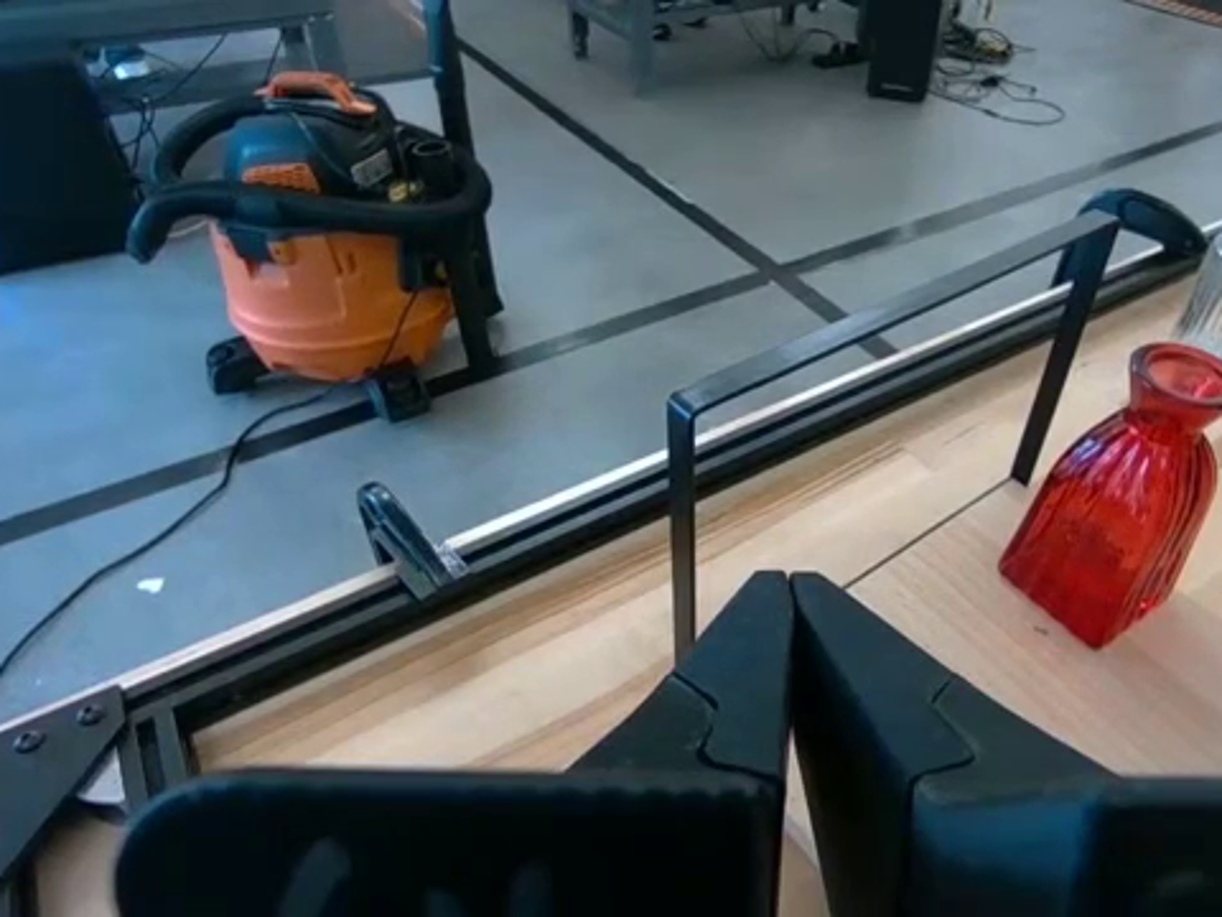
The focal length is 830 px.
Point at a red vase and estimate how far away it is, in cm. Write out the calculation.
Position in the image: (1103, 543)
Edges: (1061, 620), (1211, 354)
Size in the image = sqrt((1211 - 1061)^2 + (620 - 354)^2) = 305 px
Real size ≈ 11.6 cm
Distance from the camera = focal length * real size / size in the image = 830 * 11.6 / 305 = 31.6 cm
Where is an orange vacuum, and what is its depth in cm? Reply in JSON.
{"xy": [344, 205], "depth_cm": 152.9}
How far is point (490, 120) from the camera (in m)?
3.13
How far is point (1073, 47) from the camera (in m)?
4.04
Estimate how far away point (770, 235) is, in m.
2.52
